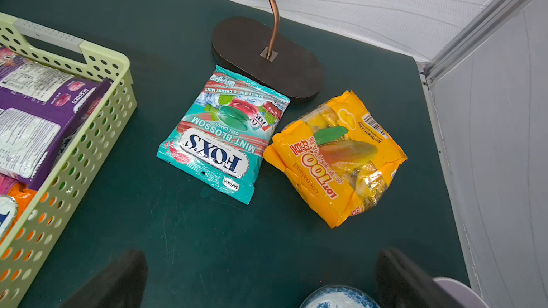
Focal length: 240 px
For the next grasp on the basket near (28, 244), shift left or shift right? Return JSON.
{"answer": "left"}
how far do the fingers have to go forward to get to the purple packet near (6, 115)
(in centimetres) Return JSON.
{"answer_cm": 17.6}
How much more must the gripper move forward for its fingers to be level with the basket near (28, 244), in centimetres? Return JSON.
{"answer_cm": 8.8}
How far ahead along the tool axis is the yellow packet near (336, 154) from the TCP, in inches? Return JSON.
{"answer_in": 8.8}
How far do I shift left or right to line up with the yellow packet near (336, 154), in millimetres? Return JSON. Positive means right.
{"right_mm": 108}
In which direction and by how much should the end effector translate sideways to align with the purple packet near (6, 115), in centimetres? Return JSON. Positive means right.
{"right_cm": -27.9}
